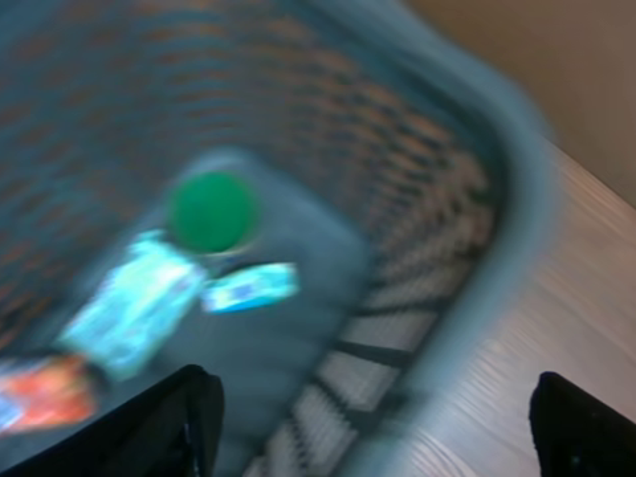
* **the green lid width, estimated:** 6.9 centimeters
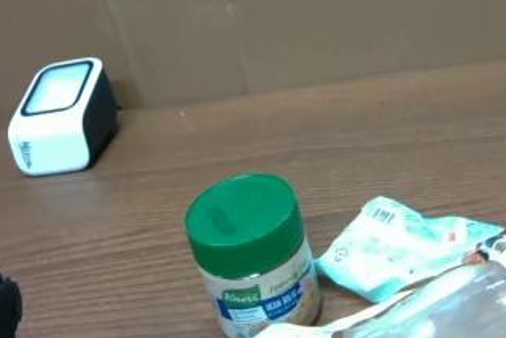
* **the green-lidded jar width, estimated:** 6.0 centimeters
